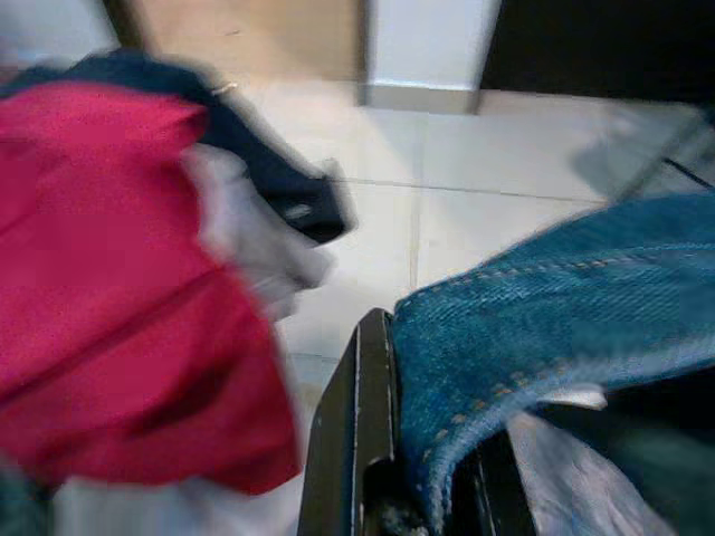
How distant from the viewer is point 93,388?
216mm

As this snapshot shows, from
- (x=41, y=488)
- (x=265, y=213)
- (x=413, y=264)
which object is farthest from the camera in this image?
(x=413, y=264)

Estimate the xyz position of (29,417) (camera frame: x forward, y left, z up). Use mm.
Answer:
(210, 152, -71)

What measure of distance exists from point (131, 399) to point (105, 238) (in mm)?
79

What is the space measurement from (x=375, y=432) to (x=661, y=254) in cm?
7.1

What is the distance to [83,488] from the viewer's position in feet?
0.712

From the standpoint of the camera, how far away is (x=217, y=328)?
0.784 ft

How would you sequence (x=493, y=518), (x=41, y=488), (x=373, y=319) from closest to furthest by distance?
1. (x=493, y=518)
2. (x=373, y=319)
3. (x=41, y=488)

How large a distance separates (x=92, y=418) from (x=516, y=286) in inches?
8.44

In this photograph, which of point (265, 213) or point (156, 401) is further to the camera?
point (265, 213)

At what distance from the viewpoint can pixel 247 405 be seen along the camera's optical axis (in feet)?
0.826

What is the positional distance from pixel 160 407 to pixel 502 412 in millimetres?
206

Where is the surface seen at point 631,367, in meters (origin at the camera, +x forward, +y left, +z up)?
(0.068, -0.042, -0.016)

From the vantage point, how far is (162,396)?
22.2cm

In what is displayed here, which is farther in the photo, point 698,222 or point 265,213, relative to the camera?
point 265,213

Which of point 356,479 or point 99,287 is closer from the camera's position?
point 356,479

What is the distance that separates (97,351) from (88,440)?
0.042m

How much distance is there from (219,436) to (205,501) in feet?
0.182

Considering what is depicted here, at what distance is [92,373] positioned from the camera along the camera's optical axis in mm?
216

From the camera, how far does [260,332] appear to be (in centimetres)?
25.9

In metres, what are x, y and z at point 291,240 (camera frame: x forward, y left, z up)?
(0.348, 0.051, 0.018)

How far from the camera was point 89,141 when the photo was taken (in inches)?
8.74

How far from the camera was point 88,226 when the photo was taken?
0.711ft
